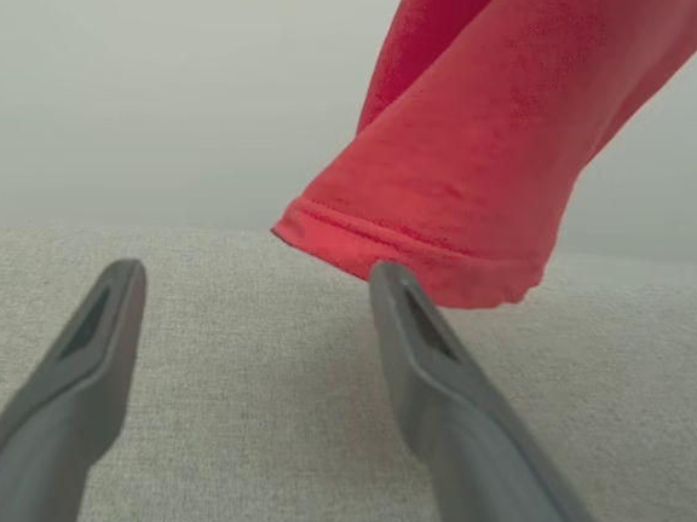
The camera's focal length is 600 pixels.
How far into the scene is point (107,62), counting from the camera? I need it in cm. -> 61.6 centimetres.
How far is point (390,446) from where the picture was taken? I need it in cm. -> 25.7 centimetres.
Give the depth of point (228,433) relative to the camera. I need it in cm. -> 24.8 centimetres.
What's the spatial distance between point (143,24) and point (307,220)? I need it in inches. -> 20.5 inches.
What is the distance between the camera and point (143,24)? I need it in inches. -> 23.7 inches.
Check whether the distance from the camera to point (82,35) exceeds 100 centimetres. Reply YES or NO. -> NO.
